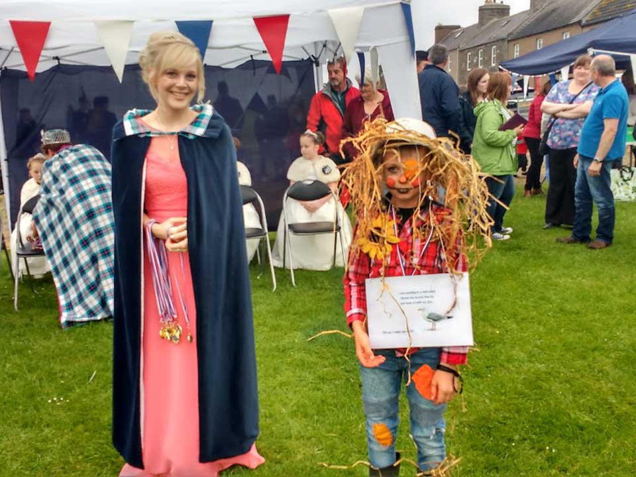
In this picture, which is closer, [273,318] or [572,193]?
[273,318]

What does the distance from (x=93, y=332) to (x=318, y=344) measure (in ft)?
6.34

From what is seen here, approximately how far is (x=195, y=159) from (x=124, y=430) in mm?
1346

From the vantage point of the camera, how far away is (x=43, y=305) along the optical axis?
5977 mm

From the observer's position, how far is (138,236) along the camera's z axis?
2.69 metres

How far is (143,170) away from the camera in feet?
8.70

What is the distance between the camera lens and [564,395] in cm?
366

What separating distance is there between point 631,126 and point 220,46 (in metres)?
6.32

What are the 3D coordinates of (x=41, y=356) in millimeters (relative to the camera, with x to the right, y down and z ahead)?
(-2114, 904, 4707)

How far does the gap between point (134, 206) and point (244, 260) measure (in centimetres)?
56

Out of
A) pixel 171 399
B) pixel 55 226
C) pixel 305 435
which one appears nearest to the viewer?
pixel 171 399

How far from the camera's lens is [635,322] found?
4.71 m

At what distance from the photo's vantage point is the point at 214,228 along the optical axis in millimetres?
2717

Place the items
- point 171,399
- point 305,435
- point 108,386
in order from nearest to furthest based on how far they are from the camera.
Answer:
1. point 171,399
2. point 305,435
3. point 108,386

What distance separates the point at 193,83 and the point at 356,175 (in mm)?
964

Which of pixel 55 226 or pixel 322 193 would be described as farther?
pixel 322 193

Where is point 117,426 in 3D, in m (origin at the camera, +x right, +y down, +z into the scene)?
(-0.96, 0.91, 2.96)

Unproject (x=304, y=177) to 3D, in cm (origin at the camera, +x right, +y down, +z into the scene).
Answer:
(-15, -69, 693)

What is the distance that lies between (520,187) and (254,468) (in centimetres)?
948

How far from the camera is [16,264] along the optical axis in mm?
6109

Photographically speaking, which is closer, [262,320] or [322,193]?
[262,320]

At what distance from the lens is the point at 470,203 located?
2018 millimetres

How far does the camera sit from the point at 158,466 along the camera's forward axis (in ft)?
9.52
